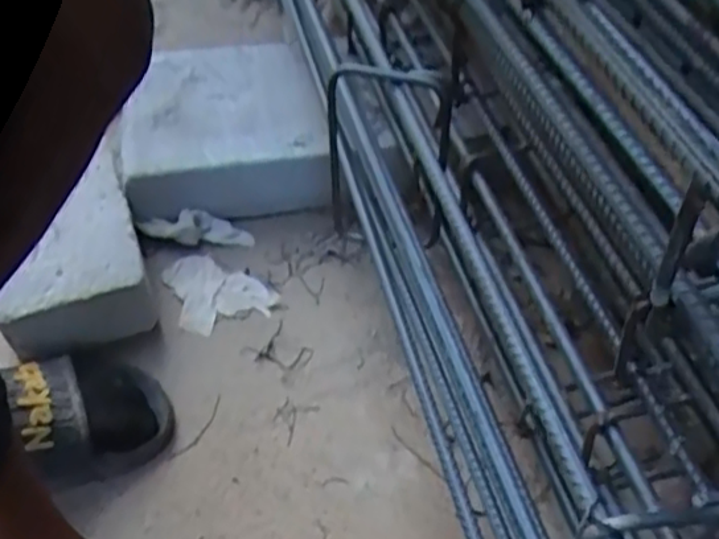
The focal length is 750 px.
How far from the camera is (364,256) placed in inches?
27.64

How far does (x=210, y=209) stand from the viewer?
0.739 m

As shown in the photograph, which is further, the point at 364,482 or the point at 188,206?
the point at 188,206

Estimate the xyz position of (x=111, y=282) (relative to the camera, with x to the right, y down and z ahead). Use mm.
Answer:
(-201, 10, 608)

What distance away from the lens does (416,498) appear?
1.870ft

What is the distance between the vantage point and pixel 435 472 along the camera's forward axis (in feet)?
1.920

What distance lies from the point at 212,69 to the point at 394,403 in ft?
1.334

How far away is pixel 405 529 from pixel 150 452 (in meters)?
0.204

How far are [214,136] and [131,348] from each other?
0.714 feet

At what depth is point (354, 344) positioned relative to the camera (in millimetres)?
653

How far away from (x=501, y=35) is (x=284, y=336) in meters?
0.372

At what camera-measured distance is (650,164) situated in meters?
0.299

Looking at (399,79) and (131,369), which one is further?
(131,369)

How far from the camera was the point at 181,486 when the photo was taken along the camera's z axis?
57.5 cm

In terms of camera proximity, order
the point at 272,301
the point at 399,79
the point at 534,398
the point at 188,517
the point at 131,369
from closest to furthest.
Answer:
the point at 534,398 → the point at 399,79 → the point at 188,517 → the point at 131,369 → the point at 272,301

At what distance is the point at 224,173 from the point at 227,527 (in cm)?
31.7

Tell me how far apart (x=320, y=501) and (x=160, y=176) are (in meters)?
0.323

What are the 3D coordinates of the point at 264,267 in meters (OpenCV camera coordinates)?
(-0.090, -0.002, 0.712)

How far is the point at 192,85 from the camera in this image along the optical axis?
77.0 centimetres

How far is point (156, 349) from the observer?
0.651 m

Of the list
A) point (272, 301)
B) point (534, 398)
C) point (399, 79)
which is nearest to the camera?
point (534, 398)

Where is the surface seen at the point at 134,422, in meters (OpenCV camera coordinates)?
(-0.176, 0.119, 0.584)
